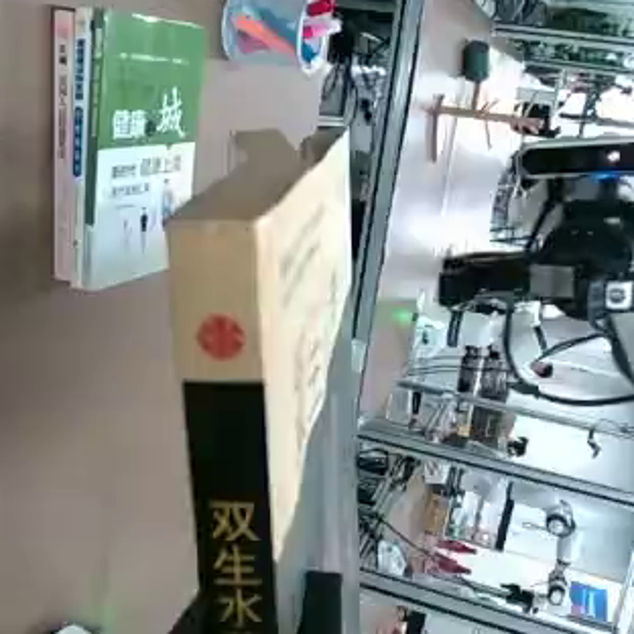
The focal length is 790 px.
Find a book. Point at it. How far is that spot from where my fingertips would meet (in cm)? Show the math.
Where the fingertips would meet: pixel (272, 612), depth ~ 15.6 cm
Book: pixel (141, 100), depth ~ 70.6 cm
Forward = object depth - fingertip depth = 70.6 - 15.6 = 55.0 cm
Right of the fingertips ~ -14.7 cm
Down from the fingertips ~ -28.1 cm
Straight-line distance = sqrt(forward**2 + right**2 + down**2) = sqrt(55.0**2 + (-14.7)**2 + (-28.1)**2) = 63.5 cm
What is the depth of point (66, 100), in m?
0.657
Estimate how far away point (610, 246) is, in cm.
54.1
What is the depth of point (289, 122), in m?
1.185
